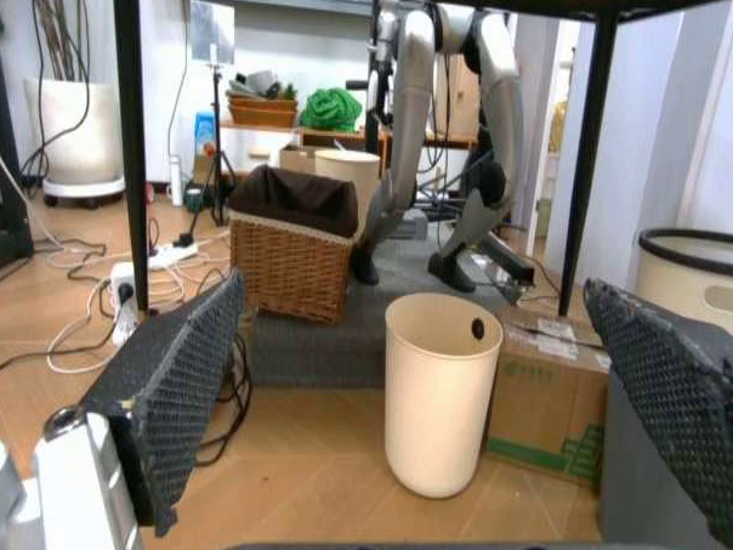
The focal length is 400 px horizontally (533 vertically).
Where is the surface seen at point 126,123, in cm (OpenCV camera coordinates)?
(-54.4, -25.8, 89.3)

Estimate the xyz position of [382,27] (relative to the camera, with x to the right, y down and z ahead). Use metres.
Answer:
(0.047, -0.542, 1.150)

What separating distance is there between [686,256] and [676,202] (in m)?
0.812

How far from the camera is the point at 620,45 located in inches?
56.84

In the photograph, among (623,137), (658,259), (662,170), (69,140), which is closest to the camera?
(658,259)

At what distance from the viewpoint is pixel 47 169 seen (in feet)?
6.830

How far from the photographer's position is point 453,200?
218.4 cm

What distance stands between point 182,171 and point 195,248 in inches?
41.04

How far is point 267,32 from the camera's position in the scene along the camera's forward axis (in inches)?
96.06

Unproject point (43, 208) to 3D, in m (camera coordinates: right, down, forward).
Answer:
(-1.751, -0.270, 2.128)

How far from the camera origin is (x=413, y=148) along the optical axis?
1062 mm

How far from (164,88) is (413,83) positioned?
2.039 m

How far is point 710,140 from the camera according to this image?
3.471 feet

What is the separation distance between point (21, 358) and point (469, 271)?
53.30 inches

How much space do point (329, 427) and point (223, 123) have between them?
1.769m

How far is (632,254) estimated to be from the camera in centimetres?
145.4

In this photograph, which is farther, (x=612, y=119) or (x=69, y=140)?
(x=69, y=140)

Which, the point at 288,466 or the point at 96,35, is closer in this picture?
the point at 288,466

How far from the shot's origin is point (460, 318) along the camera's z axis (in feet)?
2.746

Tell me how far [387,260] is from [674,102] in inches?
39.31

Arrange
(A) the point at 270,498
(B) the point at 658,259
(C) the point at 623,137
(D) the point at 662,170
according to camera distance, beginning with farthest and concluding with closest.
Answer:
(C) the point at 623,137, (D) the point at 662,170, (A) the point at 270,498, (B) the point at 658,259

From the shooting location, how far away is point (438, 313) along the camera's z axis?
84.8 centimetres
